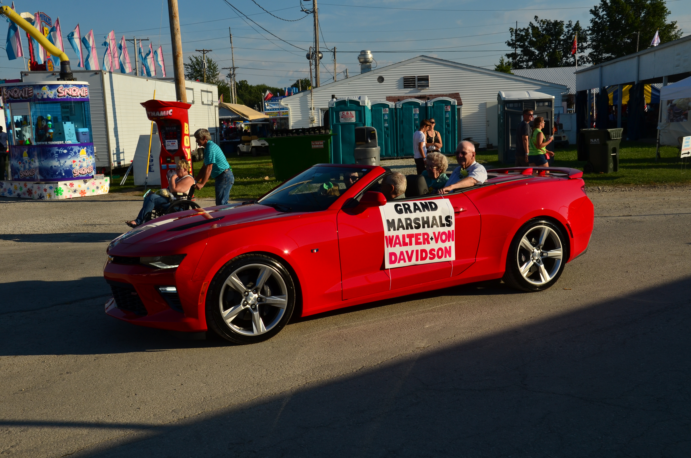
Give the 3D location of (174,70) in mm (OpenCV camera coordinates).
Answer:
(-4503, -4182, 15500)

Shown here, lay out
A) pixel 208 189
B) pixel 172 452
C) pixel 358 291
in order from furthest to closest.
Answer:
pixel 208 189, pixel 358 291, pixel 172 452

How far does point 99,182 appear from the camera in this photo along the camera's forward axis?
52.0 ft

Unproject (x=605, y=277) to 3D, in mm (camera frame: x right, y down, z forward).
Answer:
(2736, 512, 6184)

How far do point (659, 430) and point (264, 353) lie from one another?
2.60 meters

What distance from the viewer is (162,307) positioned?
433 centimetres

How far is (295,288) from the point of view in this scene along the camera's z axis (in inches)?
183

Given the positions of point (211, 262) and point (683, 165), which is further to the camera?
point (683, 165)

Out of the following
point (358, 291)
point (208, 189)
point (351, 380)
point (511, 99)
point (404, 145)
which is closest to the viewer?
point (351, 380)

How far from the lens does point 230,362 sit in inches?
166

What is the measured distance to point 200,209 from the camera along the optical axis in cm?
558

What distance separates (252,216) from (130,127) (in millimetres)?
18935

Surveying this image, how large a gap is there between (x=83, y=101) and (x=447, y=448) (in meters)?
15.9

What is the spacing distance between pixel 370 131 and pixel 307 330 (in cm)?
1374

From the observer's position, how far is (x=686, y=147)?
14852 mm

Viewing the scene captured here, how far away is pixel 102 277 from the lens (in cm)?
681

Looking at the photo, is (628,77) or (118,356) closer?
(118,356)

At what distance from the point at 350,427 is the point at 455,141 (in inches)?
975

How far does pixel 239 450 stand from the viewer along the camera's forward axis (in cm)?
301

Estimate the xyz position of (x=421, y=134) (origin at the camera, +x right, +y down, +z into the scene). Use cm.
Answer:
(151, -188, 1170)

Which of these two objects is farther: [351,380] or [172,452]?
[351,380]

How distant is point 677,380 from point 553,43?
263 ft

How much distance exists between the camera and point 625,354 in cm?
416
